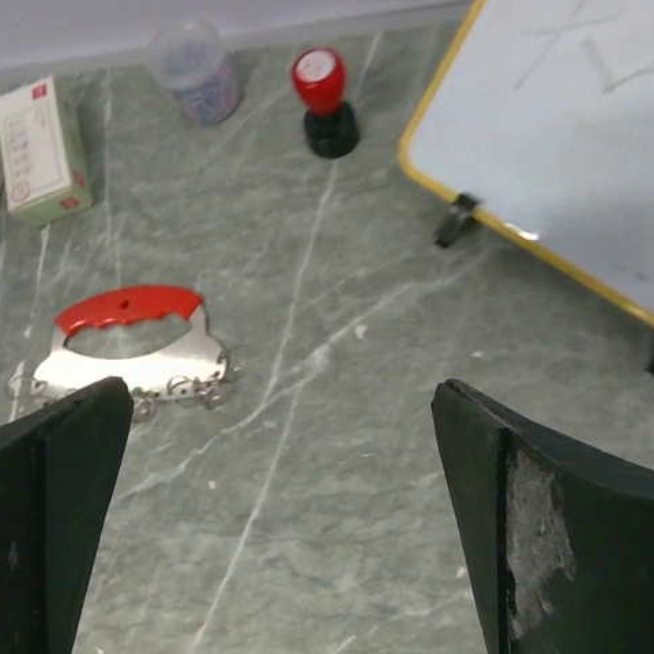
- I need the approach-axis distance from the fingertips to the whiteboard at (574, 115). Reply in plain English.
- About 204 mm, forward only.
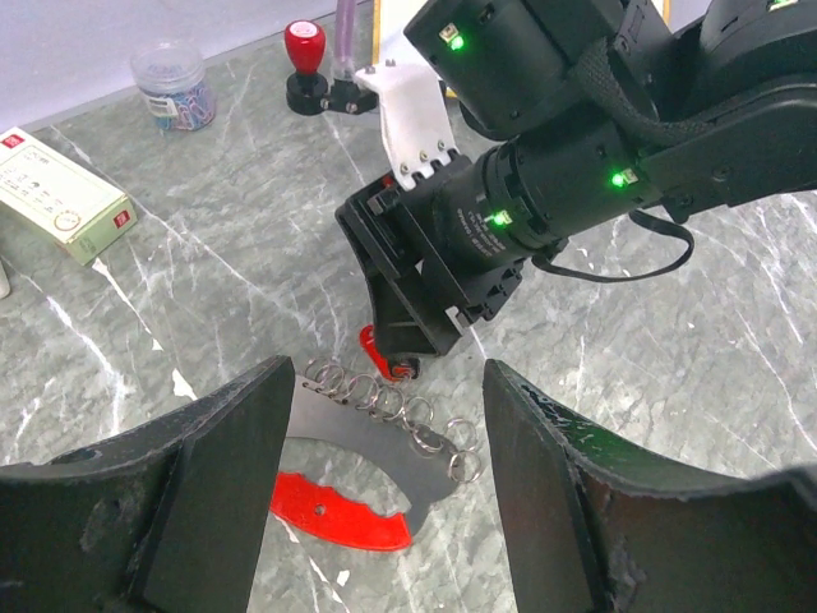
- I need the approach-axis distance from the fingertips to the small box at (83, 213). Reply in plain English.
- About 197 mm, forward only.
